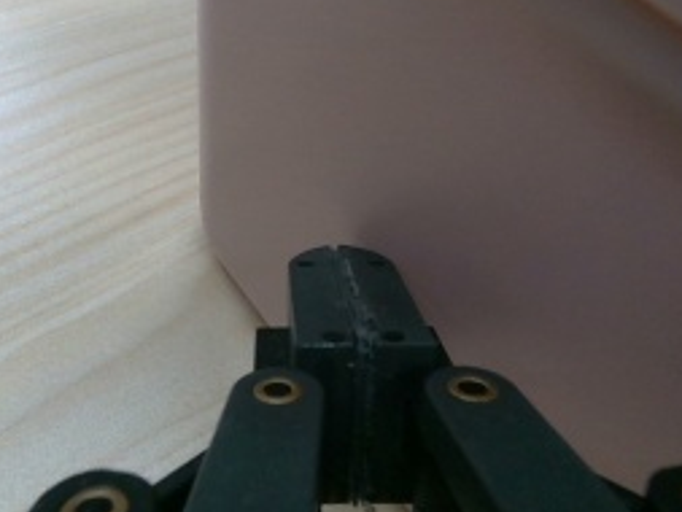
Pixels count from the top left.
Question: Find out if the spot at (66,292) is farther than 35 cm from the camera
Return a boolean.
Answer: false

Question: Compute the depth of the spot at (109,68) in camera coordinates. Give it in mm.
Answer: 216 mm

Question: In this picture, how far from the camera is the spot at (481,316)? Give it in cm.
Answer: 9.3 cm

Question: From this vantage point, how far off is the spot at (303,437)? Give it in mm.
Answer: 64 mm

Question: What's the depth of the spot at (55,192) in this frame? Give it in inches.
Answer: 7.1 in

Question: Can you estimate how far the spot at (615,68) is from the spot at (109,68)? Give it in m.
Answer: 0.200 m

